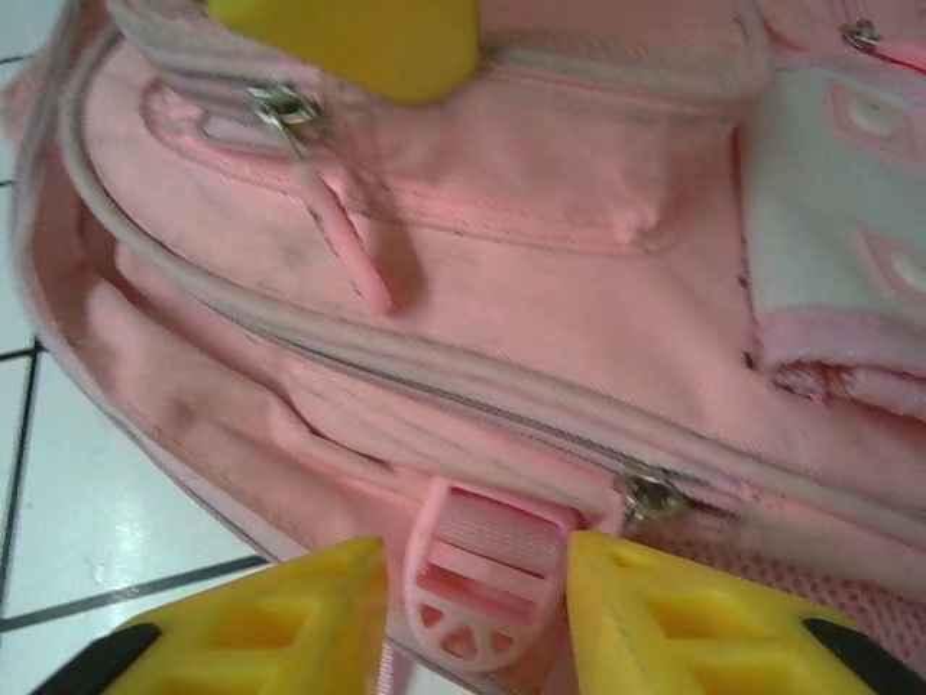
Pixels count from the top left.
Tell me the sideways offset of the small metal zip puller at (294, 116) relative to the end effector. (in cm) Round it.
left: 3 centimetres

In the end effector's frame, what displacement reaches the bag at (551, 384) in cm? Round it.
right: 1 centimetre, then up: 2 centimetres, then forward: 2 centimetres

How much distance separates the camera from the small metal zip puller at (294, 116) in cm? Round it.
10 centimetres

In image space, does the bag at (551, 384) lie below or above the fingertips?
above

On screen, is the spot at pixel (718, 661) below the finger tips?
yes

